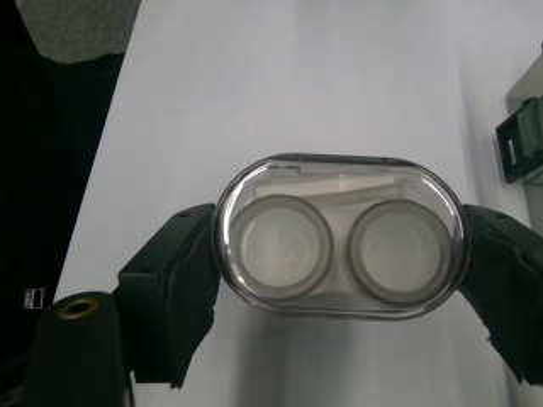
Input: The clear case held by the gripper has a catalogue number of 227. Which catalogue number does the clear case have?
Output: It's number 227.
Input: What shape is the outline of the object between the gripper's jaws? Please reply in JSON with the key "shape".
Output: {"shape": "oval"}
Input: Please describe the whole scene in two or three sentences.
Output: Two dark gripper jaws hold a transparent oval case over a plain white tabletop. Inside the case are two round, pale-centred containers side by side, with a slim whitish item above them. Black material lies along the left side, grey flooring shows at the top left, and part of a grey object with a dark latch-like piece is at the right edge.
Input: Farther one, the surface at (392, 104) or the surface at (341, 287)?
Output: surface at (392, 104)
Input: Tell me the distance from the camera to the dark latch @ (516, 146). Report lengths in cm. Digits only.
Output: 14.4
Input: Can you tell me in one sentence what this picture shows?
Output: A robot gripper with dark jaws is holding a clear-lidded oval case with two round containers inside, above a white surface.
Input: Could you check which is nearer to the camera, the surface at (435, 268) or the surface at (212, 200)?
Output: surface at (435, 268)
